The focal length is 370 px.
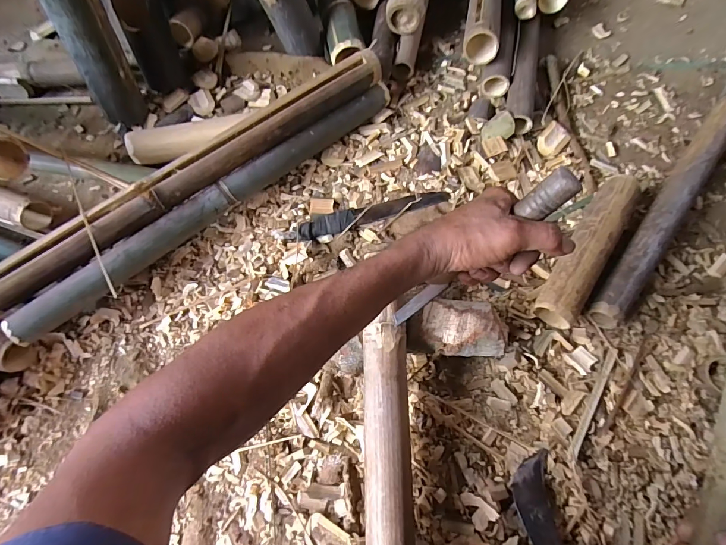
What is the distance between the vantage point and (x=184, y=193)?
0.543 m

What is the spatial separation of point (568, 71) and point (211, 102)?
67.5 cm

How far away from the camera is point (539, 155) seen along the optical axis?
644mm

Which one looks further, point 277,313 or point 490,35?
point 490,35

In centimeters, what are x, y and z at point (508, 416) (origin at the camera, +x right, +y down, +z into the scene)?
(19.9, 19.6, 50.8)

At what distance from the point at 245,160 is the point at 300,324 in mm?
398

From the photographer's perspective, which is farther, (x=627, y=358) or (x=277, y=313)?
(x=627, y=358)

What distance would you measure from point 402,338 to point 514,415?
0.657ft

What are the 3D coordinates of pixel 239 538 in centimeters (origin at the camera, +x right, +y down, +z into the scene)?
(-15.3, 32.9, 46.1)

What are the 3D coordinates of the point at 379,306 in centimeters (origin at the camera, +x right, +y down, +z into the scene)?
(1.3, 2.7, 30.0)

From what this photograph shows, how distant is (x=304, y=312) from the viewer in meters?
0.264

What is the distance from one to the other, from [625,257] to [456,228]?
38.8 centimetres

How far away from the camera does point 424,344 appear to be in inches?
19.19

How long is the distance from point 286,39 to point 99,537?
0.736 meters

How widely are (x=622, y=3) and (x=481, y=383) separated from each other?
0.830 meters

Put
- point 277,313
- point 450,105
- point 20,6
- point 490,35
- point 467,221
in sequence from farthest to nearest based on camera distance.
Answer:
point 20,6, point 450,105, point 490,35, point 467,221, point 277,313

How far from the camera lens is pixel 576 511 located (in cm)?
46.7

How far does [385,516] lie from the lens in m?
0.404

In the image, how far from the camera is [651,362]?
1.714ft

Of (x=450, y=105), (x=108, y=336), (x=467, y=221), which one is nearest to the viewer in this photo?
(x=467, y=221)

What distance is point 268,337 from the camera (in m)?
0.250

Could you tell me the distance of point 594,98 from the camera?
2.244ft

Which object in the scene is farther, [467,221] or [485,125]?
[485,125]
